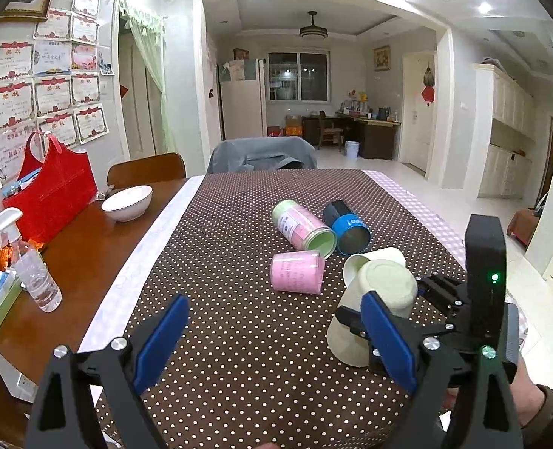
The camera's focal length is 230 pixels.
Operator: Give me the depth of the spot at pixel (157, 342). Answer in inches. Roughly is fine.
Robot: 3 in
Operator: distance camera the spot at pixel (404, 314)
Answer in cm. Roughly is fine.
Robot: 17 cm
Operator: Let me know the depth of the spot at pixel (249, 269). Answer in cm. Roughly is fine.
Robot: 39 cm
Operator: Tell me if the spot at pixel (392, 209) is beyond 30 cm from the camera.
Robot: Yes
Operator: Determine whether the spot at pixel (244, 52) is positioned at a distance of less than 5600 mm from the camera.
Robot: Yes
